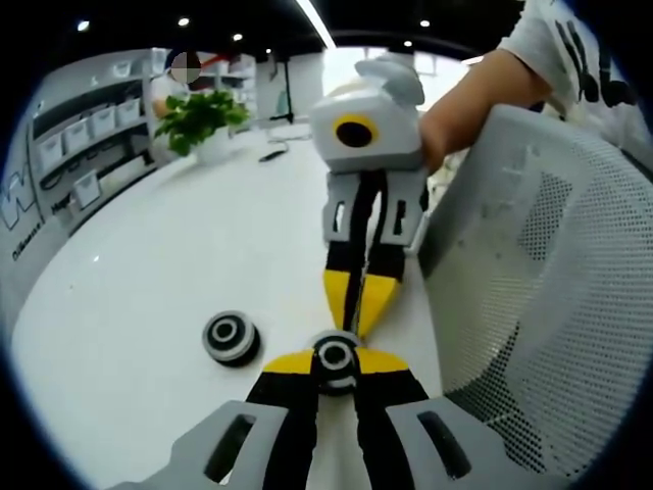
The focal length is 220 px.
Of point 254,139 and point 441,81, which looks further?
point 441,81

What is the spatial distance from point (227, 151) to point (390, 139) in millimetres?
792

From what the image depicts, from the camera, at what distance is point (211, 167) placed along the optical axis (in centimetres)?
61.4

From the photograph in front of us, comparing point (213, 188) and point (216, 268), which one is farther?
point (213, 188)

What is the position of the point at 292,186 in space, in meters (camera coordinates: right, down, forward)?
(-0.074, -0.119, 0.389)

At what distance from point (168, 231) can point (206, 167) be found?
0.459m

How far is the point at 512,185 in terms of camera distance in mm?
132

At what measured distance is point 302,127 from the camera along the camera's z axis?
1298mm

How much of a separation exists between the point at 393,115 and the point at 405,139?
1.7 cm

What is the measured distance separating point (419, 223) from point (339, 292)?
0.240 ft

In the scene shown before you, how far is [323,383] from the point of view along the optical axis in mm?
110

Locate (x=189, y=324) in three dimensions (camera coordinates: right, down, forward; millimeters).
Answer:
(-129, 67, 157)

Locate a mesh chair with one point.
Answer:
[552,306]

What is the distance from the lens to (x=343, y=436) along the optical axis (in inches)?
3.66

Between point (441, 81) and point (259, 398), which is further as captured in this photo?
point (441, 81)

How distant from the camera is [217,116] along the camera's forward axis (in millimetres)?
553

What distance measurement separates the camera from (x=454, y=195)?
20.4 cm

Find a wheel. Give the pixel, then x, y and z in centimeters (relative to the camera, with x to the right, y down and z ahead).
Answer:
[335, 353], at (0.2, 6.5, 12.5)

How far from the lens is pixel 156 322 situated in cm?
15.5
